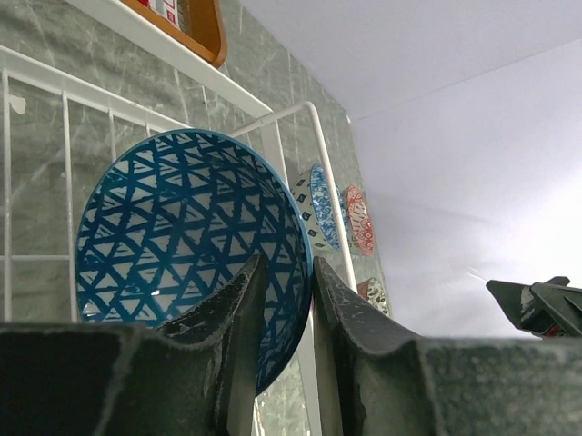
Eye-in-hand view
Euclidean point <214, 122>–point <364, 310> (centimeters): 32.4
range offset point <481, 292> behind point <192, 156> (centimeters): 63.5
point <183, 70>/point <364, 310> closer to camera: point <364, 310>
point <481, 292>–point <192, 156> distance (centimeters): 82.3
